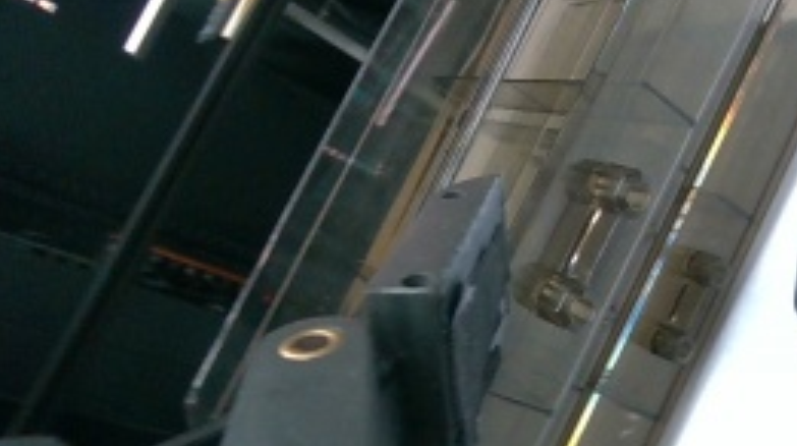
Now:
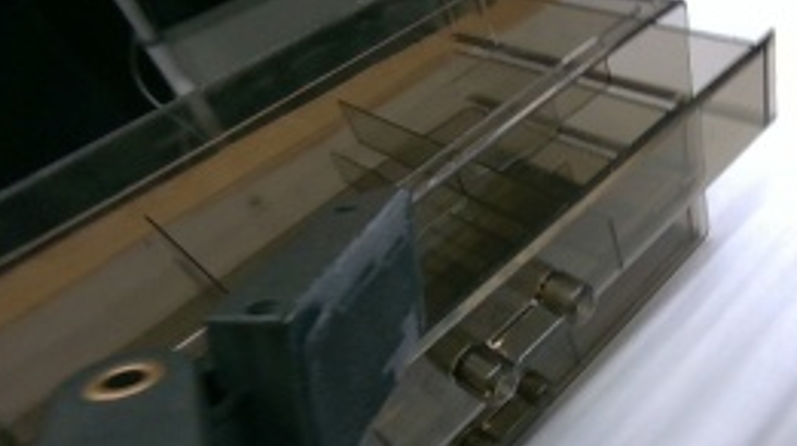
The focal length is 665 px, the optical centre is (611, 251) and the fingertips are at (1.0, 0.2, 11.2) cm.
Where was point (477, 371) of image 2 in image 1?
[549, 305]
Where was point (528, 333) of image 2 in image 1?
[596, 243]
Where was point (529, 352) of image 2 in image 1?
[597, 265]
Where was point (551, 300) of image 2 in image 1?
[605, 201]
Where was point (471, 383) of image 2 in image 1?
[548, 317]
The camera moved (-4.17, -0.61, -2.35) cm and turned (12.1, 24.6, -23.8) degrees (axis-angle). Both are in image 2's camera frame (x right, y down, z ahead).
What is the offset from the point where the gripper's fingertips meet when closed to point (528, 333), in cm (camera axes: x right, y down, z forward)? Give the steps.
Match in image 1: (596, 243)
Lens distortion: small
Corrected for the turn = (596, 243) rotated by (-12.1, -24.6, 23.8) degrees = (267, 319)
Disparity in x = 267 − 528 = -261 px
Pixels from centre = 267 − 611 = -344 px
Depth = (focal length × move right − pixels from centre × move ahead) / disparity = (665 × (-4.17) − (-344) × (-2.35)) / (-261) = (-2773.05 − 808.4) / (-261) = -3581.45 / (-261) = 13.7 cm
Right of the camera = (x − centre x) × depth / focal length = (528 − 611) × 13.7 / 665 = -1.7 cm
Down from the camera = (y − centre y) × depth / focal length = (333 − 251) × 13.7 / 665 = 1.7 cm
Offset = (right, down, depth) − fingertips = (-1.7, 1.7, 13.7) − (1.0, 0.2, 11.2) = (-2.7, 1.5, 2.5) cm
Is that point where the fingertips would close? no
